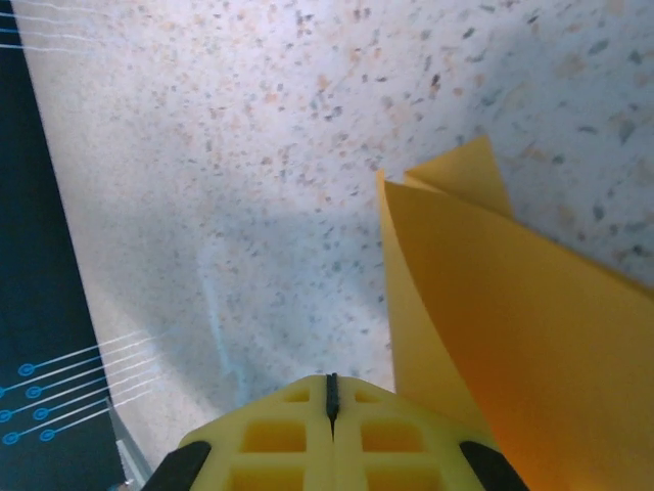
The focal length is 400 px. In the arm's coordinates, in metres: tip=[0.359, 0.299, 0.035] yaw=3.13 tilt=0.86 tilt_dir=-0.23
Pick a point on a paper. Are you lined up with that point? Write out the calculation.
Paper: pixel (511, 338)
Where the gripper would land if it went straight down: (396, 362)
Offset right in the image: about 0.030 m
Offset up in the image: about 0.019 m
Image right, in the arm's axes = (cos(yaw), sin(yaw)) = (cos(3.13), sin(3.13)) = (-1.000, 0.012)
Image up, in the arm's axes = (-sin(yaw), cos(yaw)) = (-0.012, -1.000)
Move = offset right * image right + offset up * image up = 0.030 * (-1.000, 0.012) + 0.019 * (-0.012, -1.000) = (-0.030, -0.019) m
New position = tip + move = (0.359, 0.299) + (-0.030, -0.019) = (0.329, 0.280) m
Distance to move = sqrt((-0.030)^2 + (-0.019)^2) = 0.036 m
Lined up (within 0.02 m)? 0.036 >= 0.02, so no
